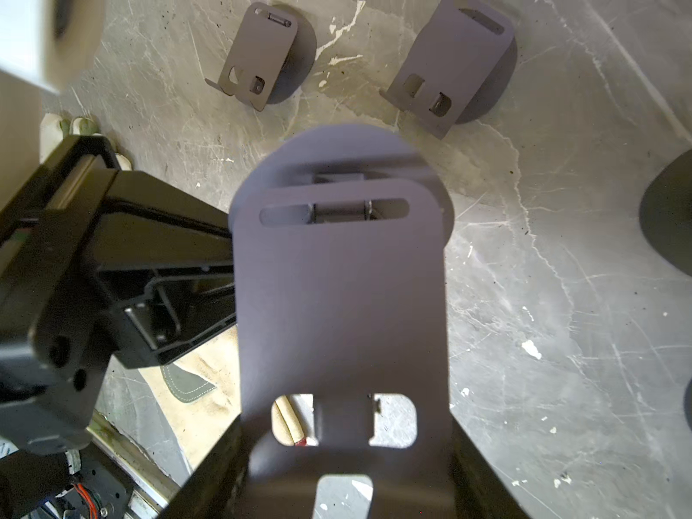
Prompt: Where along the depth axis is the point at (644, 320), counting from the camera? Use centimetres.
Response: ~21.2 cm

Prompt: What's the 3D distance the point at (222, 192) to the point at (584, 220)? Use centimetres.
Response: ~31.4 cm

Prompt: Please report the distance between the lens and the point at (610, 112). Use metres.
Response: ~0.217 m

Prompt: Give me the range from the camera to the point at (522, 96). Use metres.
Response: ~0.231 m

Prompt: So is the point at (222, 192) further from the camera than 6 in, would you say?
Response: yes

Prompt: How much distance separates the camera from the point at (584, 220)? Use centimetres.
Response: ~22.1 cm

